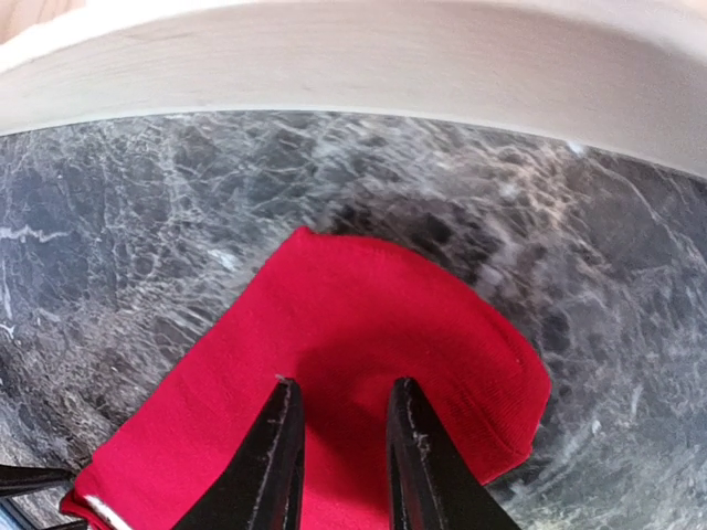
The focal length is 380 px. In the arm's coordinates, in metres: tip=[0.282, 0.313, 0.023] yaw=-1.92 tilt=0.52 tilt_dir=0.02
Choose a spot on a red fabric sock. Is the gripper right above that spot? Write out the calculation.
Red fabric sock: at (345, 315)
Spot straight below the gripper: (358, 378)
Offset right in the image ≈ -0.003 m
Offset up in the image ≈ 0.017 m
Image right, in the arm's axes = (cos(yaw), sin(yaw)) = (cos(-1.92), sin(-1.92)) = (-0.342, -0.940)
Image up, in the arm's axes = (-sin(yaw), cos(yaw)) = (0.940, -0.342)
Move = offset right · image right + offset up · image up = -0.003 · (-0.342, -0.940) + 0.017 · (0.940, -0.342) = (0.017, -0.003) m
New position = tip + move = (0.282, 0.313) + (0.017, -0.003) = (0.299, 0.310) m
Length of the move = √(0.017² + (-0.003)²) = 0.017 m
Lined up (within 0.02 m)? 0.017 < 0.02, so yes
